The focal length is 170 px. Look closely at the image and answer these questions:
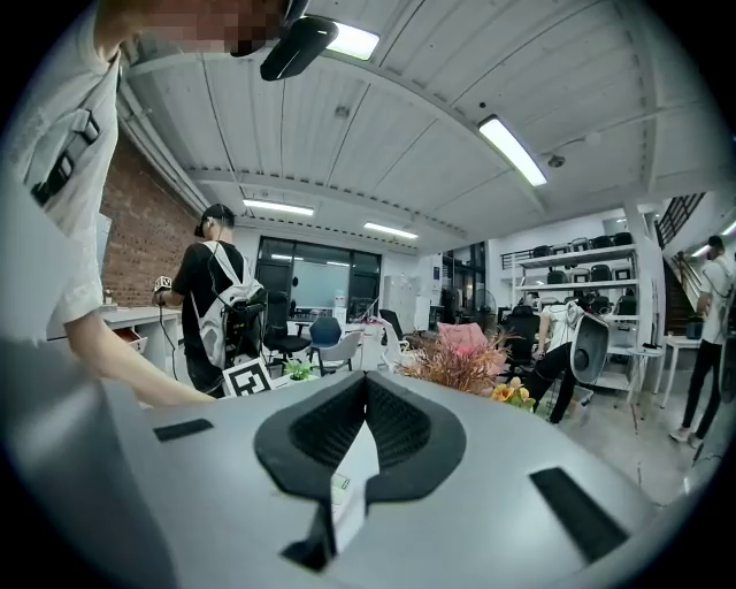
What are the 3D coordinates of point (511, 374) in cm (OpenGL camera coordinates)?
(198.5, -121.2, -186.9)

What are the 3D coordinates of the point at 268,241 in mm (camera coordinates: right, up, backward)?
(-2571, 1196, -4021)

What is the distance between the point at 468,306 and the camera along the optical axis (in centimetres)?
551.9

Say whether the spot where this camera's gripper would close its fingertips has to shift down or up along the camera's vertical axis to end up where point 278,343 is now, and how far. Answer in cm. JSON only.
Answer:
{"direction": "down", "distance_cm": 65.1}

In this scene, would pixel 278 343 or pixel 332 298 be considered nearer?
pixel 278 343

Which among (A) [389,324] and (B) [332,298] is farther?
(B) [332,298]

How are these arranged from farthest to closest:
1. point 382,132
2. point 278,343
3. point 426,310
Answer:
point 426,310 → point 278,343 → point 382,132

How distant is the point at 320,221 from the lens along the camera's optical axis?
386.8 centimetres

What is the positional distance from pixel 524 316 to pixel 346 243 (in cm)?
414.4

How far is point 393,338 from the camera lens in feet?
5.799

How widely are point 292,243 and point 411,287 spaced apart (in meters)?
3.382

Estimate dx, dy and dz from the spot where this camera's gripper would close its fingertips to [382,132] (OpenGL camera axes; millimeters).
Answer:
(153, 1715, -1390)

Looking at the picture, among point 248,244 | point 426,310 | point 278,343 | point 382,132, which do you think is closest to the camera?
point 382,132

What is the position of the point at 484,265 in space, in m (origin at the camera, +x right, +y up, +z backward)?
(4.374, 0.846, -5.817)

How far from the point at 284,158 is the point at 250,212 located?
2098 millimetres

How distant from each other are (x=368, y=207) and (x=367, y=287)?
8.272 feet

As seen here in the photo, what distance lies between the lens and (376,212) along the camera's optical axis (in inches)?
115.78

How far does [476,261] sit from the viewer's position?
18.597ft

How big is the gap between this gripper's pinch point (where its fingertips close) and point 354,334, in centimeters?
153.2

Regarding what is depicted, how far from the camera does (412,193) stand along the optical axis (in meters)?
2.580

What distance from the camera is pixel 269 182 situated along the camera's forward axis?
219.1cm

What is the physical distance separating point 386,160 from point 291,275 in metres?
3.476

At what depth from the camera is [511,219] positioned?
107.12 inches

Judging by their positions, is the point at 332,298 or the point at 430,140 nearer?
the point at 430,140

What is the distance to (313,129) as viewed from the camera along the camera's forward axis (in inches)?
57.00

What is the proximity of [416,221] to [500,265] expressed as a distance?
5.300m

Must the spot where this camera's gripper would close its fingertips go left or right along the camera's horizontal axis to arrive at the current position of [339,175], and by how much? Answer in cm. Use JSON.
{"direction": "left", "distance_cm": 41.2}
